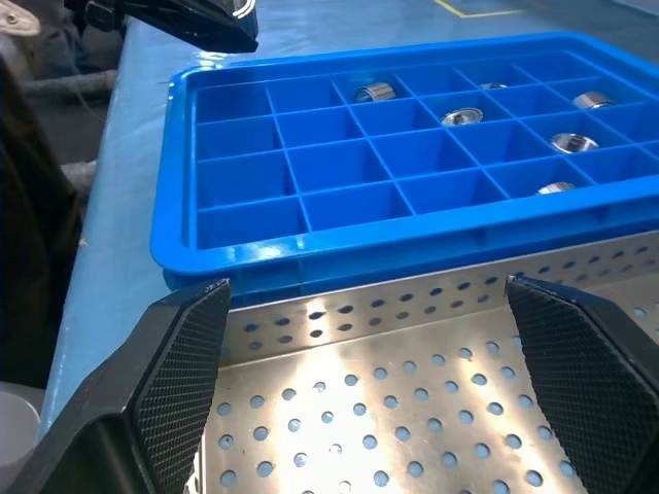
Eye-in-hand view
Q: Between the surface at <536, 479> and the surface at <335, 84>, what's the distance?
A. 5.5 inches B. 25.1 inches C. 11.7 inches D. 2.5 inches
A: C
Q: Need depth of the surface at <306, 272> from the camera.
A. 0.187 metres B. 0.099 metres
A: A
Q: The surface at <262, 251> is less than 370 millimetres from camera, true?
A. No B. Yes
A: B
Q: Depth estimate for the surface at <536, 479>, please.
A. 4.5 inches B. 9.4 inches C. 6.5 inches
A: C
